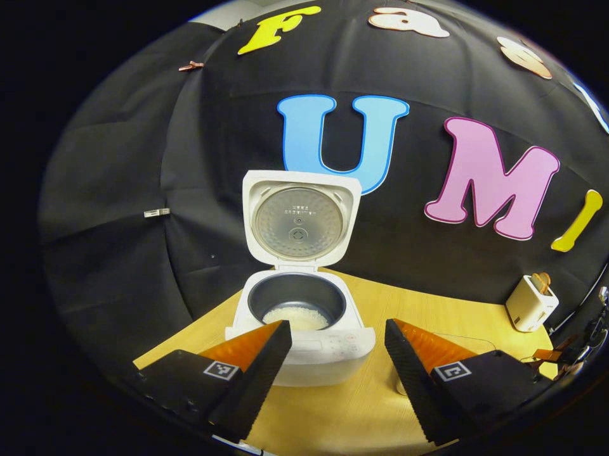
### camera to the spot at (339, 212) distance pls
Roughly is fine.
Around 424 millimetres.

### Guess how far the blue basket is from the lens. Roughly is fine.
Not in view.

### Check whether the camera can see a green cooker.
No.

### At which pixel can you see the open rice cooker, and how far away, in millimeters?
(302, 316), 469 millimetres

